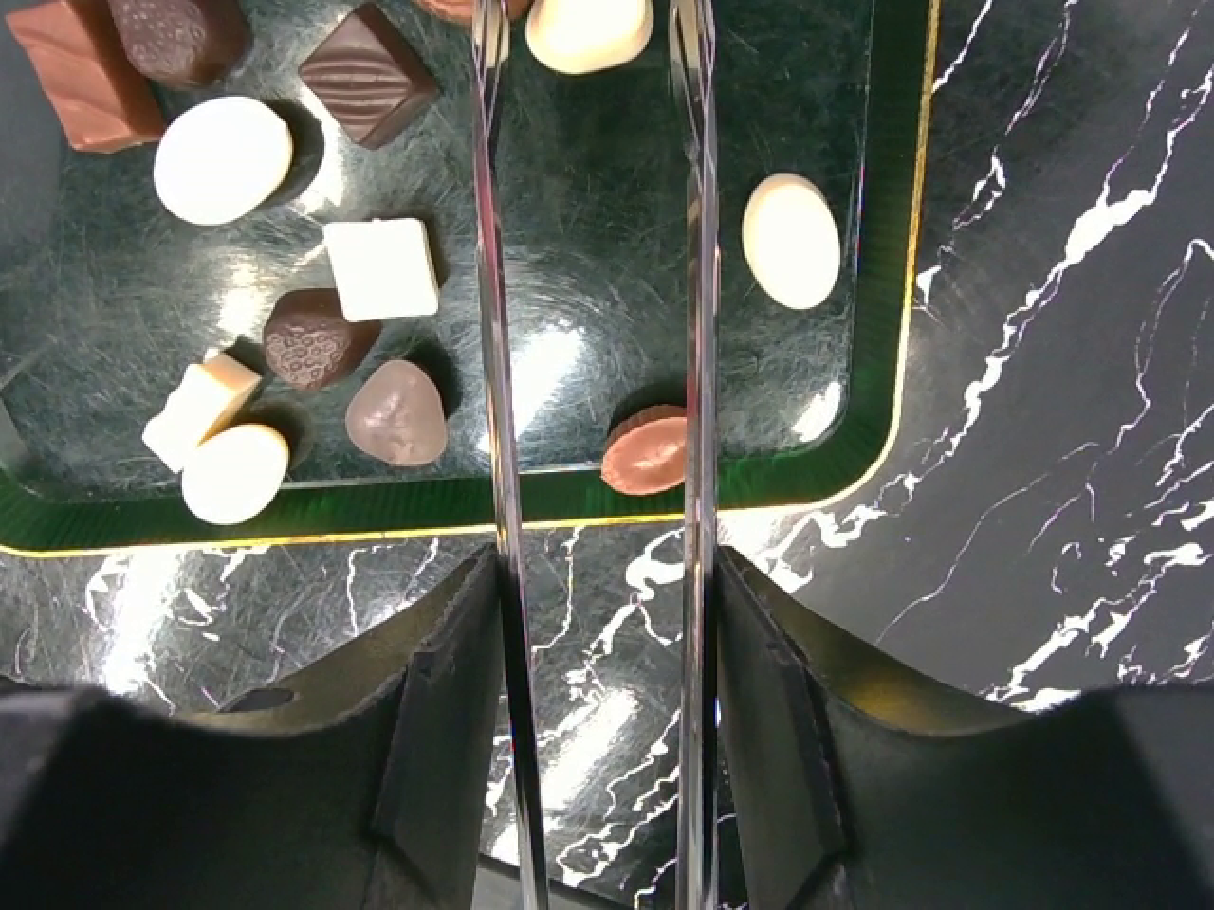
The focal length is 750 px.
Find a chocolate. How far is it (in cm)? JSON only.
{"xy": [365, 71], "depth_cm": 18.9}
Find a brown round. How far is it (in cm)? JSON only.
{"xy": [647, 446], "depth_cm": 23.4}
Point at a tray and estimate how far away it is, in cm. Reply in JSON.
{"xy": [120, 292], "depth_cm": 23.0}
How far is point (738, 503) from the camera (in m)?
0.246
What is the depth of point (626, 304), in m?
0.231
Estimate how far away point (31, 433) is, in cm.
25.3
